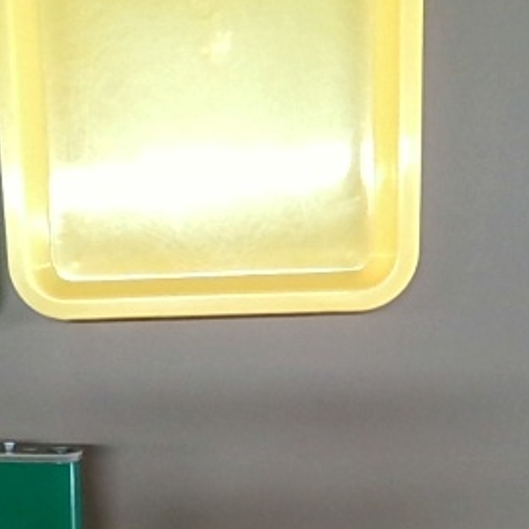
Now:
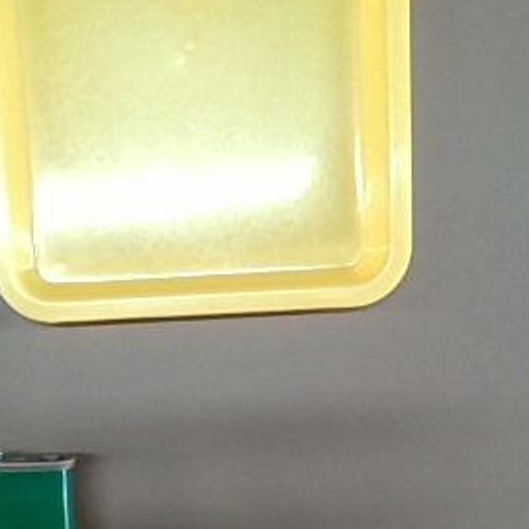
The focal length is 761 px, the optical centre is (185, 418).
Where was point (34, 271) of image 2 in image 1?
[50, 269]
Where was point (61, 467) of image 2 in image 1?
[69, 459]
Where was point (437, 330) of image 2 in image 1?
[446, 334]
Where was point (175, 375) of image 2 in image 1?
[184, 372]
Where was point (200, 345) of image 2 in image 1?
[209, 344]
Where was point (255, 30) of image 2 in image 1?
[270, 34]
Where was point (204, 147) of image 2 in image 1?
[217, 150]
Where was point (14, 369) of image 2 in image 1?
[31, 362]
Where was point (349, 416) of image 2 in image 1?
[355, 417]
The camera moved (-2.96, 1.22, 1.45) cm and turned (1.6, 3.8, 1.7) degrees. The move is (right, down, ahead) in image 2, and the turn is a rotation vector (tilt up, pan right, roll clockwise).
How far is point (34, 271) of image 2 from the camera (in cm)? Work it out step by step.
In image 1: (50, 269)
Lens distortion: small
Corrected for the turn = (50, 269) rotated by (-1.6, -3.8, -1.7) degrees = (-6, 294)
Parallax in x = -6 - 34 = -40 px
Pixels from centre = -6 - 185 = -191 px
Depth = (focal length * move right - pixels from centre * move ahead) / parallax = (761 * (-2.96) - (-191) * 1.45) / (-40) = (-2252.56 - (-276.95)) / (-40) = -1975.61 / (-40) = 49.4 cm
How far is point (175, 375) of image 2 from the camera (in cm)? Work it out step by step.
In image 1: (184, 372)
Lens distortion: small
Corrected for the turn = (184, 372) rotated by (-1.6, -3.8, -1.7) degrees = (132, 394)
Parallax in x = 132 - 175 = -43 px
Pixels from centre = 132 - 185 = -53 px
Depth = (focal length * move right - pixels from centre * move ahead) / parallax = (761 * (-2.96) - (-53) * 1.45) / (-43) = (-2252.56 - (-76.85)) / (-43) = -2175.71 / (-43) = 50.6 cm
